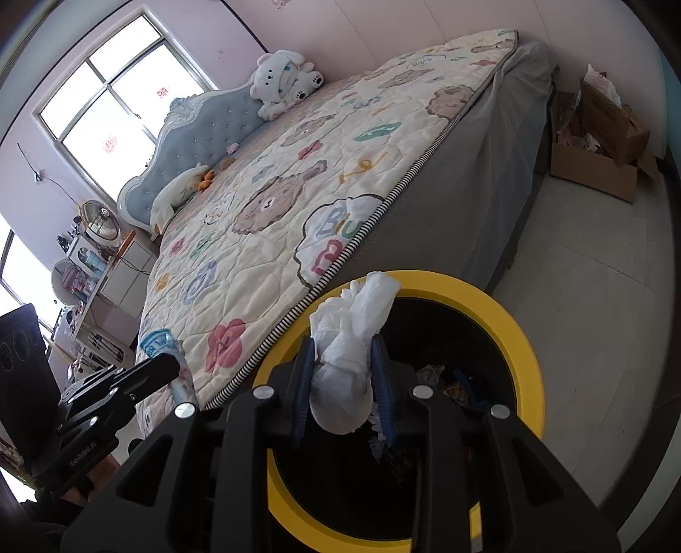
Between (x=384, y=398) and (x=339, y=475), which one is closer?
(x=384, y=398)

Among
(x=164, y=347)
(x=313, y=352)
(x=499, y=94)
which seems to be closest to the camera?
(x=313, y=352)

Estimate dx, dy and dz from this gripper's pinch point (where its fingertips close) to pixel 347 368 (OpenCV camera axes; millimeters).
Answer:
(1, -1, -33)

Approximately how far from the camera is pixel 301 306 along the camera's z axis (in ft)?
0.936

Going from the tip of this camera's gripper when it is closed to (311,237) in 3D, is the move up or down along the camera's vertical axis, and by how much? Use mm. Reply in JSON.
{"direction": "up", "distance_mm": 88}

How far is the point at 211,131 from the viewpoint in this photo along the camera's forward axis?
1.842 meters

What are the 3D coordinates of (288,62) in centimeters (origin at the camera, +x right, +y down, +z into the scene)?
(-44.7, -179.2, 160.9)

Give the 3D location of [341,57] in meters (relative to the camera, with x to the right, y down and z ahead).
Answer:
(-0.006, -1.693, 1.493)

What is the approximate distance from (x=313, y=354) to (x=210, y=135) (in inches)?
96.35

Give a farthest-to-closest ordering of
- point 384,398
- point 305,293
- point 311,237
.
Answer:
point 311,237, point 305,293, point 384,398

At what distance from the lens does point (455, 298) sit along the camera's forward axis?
212 millimetres

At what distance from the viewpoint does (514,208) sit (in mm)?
524

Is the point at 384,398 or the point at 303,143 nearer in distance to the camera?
the point at 384,398

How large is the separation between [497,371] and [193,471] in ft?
0.755

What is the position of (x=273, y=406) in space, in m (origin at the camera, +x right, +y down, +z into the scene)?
(-0.022, 0.041, 0.074)

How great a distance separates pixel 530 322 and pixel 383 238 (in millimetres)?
587

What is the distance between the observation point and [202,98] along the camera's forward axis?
5.580ft

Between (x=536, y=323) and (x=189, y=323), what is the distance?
826 millimetres

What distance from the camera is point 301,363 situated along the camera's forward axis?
0.100m

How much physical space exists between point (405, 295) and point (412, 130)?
30.1cm

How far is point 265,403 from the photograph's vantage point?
0.238 ft

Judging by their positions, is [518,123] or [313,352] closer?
[313,352]

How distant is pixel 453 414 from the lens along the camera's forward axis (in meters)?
0.068

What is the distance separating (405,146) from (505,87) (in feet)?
1.313

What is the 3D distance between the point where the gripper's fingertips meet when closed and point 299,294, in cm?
16.8

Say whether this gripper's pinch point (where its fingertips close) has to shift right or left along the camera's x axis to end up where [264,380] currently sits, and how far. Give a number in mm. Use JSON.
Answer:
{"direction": "left", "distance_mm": 86}

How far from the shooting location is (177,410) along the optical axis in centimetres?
6.4
